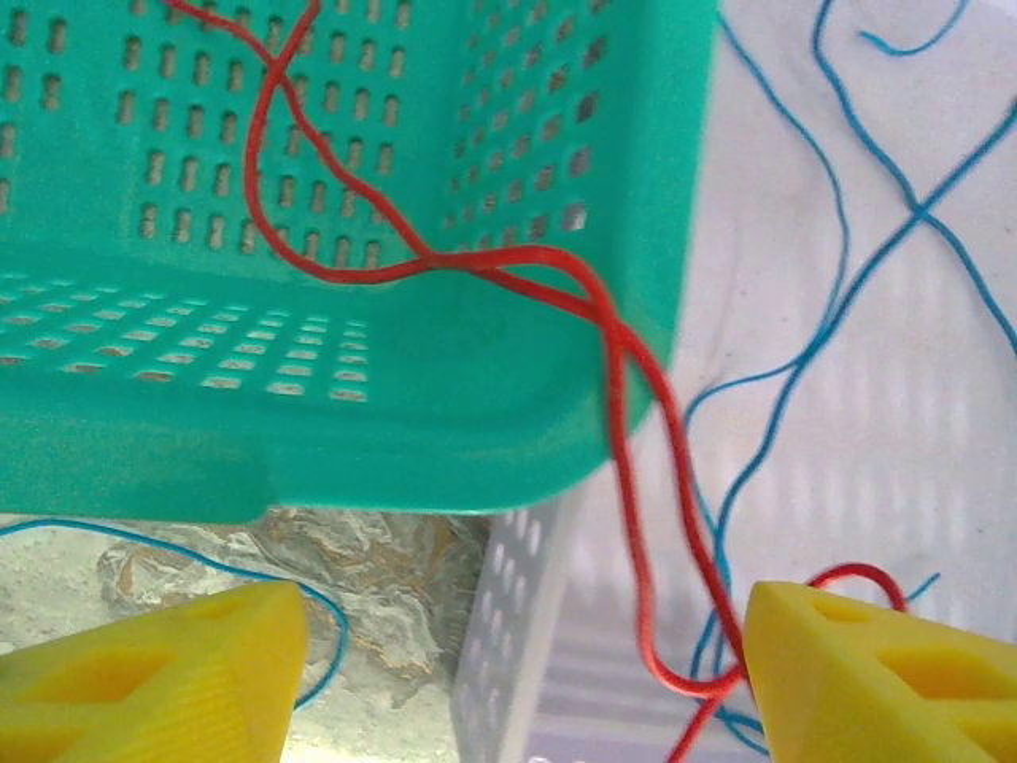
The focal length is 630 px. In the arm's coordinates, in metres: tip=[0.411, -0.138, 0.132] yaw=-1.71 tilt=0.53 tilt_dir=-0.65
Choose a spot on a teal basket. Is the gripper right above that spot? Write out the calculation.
Teal basket: at (139, 266)
Spot straight below the gripper: (429, 496)
Offset right in the picture ~ -0.082 m
Offset up in the picture ~ 0.069 m
Picture right, in the arm's axes = (cos(yaw), sin(yaw)) = (cos(-1.71), sin(-1.71)) = (-0.139, -0.990)
Picture up, in the arm's axes = (-sin(yaw), cos(yaw)) = (0.990, -0.139)
Move = offset right * picture right + offset up * picture up = -0.082 * (-0.139, -0.990) + 0.069 * (0.990, -0.139) = (0.080, 0.072) m
Goal = tip + move = (0.411, -0.138) + (0.080, 0.072) = (0.491, -0.066) m
Length of the move = sqrt(0.080**2 + 0.072**2) = 0.108 m
Lined up (within 0.02 m)? 0.108 >= 0.02, so no
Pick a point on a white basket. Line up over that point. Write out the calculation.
White basket: at (892, 472)
Spot straight below the gripper: (429, 496)
Offset right in the picture ~ 0.181 m
Offset up in the picture ~ 0.001 m
Picture right, in the arm's axes = (cos(yaw), sin(yaw)) = (cos(-1.71), sin(-1.71)) = (-0.139, -0.990)
Picture up, in the arm's axes = (-sin(yaw), cos(yaw)) = (0.990, -0.139)
Move = offset right * picture right + offset up * picture up = 0.181 * (-0.139, -0.990) + 0.001 * (0.990, -0.139) = (-0.024, -0.179) m
Goal = tip + move = (0.411, -0.138) + (-0.024, -0.179) = (0.387, -0.317) m
Length of the move = sqrt((-0.024)**2 + (-0.179)**2) = 0.181 m
Already lined up (within 0.02 m)? 0.181 >= 0.02, so no
